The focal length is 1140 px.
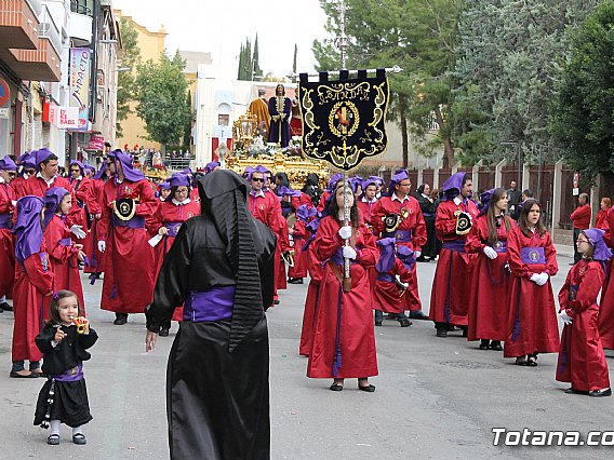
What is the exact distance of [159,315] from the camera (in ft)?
21.6

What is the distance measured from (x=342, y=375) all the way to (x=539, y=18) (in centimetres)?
3711

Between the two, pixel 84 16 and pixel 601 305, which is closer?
pixel 601 305

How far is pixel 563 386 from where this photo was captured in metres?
10.8

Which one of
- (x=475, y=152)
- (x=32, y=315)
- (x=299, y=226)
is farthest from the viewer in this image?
(x=475, y=152)

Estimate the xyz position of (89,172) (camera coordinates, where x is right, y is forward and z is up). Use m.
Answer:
(-4.54, 23.76, 1.21)

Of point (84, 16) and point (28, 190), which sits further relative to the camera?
point (84, 16)

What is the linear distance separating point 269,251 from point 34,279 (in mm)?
3600

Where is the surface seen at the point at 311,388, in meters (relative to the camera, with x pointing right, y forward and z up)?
(0.04, 10.23, -1.42)

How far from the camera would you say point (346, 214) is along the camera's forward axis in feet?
33.1

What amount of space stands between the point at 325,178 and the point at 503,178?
15867 mm

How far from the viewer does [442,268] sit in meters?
14.3

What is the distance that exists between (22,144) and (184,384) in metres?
27.9

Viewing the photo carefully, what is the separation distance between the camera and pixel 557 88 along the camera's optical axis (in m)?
37.8

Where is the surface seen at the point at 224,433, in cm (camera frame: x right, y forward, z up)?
(-47, 641, -115)

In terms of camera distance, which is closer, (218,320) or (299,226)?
(218,320)

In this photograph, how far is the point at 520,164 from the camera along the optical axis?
42.7 metres

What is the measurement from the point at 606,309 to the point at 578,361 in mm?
2994

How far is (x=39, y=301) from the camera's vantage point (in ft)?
32.2

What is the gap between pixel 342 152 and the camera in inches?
484

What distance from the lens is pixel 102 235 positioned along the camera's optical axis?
14356 mm

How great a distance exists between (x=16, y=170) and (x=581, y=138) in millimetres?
23752

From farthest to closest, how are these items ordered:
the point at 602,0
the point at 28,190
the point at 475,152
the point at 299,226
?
the point at 475,152, the point at 602,0, the point at 299,226, the point at 28,190
